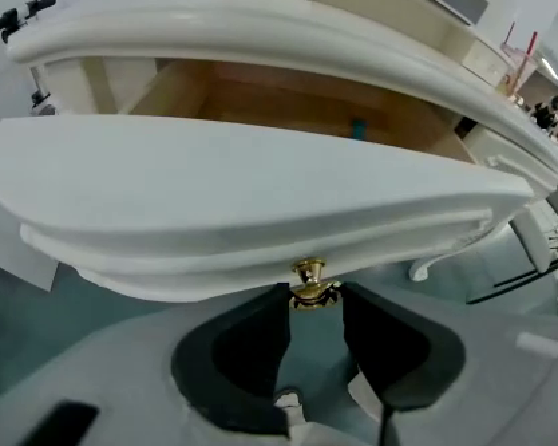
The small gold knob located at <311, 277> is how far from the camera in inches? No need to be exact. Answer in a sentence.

The distance between the lens and the small gold knob located at <311, 277> is 4 in.

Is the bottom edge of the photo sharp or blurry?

The bottom edge of the photo looks blurry.

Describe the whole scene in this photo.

A white piece of furniture with curved, moulded edges has a drawer pulled open, showing a brown interior. Two dark gripper fingers are at the metal knob on the drawer's front. The floor below is bluish-green, and some other items can be seen around the edges of the view.

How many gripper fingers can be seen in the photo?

There are two gripper fingers.

